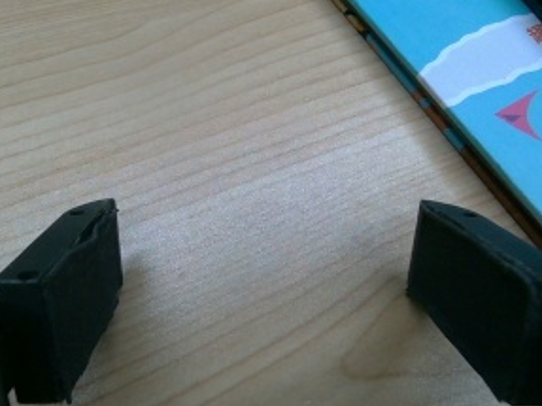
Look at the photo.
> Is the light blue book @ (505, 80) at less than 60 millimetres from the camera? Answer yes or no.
no
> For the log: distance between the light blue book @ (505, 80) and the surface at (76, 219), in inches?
4.8
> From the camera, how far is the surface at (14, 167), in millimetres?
112
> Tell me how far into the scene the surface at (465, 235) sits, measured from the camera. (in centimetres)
7.7
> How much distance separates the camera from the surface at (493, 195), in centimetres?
12.2
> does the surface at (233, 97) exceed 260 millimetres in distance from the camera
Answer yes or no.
no
